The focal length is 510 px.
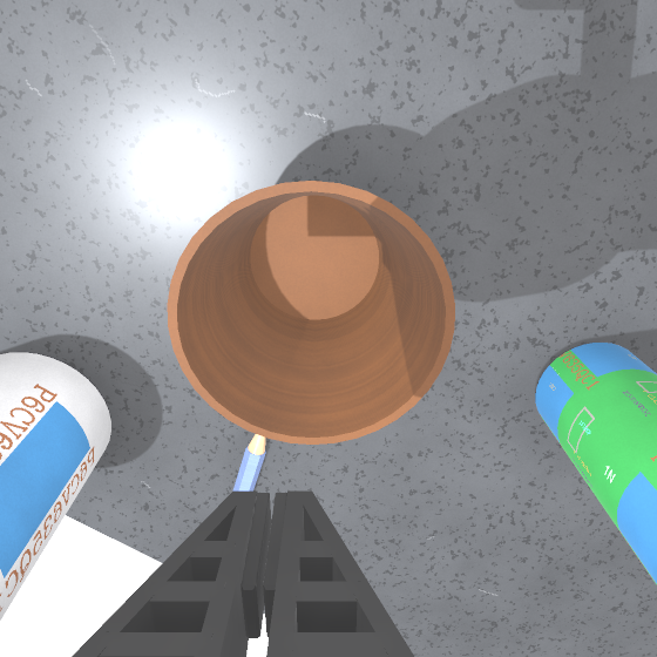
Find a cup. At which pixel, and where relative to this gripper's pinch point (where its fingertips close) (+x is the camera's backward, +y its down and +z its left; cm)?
(311,312), offset (-14.3, -4.2, -0.2)

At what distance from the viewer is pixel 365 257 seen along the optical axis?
22.6 cm

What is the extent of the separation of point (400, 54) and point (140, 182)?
11.8 centimetres

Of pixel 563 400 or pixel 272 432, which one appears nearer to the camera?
pixel 272 432

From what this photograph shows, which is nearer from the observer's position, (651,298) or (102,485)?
(651,298)

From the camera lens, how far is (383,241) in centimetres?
21.0

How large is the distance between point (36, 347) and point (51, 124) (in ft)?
0.345

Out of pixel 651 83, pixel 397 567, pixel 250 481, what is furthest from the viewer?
pixel 397 567

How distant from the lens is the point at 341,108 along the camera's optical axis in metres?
0.204

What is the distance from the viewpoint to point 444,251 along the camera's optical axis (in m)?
0.230

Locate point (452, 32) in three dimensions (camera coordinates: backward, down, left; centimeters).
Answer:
(-19.4, -11.3, -4.7)

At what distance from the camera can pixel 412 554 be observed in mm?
308

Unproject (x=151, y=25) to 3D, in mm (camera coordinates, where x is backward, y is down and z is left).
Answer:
(-192, -115, 67)

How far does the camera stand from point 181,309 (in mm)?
160

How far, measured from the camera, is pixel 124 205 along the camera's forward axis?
219mm

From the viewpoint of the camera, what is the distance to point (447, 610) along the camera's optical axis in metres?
0.330

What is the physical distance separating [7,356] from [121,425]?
0.207 ft

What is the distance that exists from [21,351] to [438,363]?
20.3cm
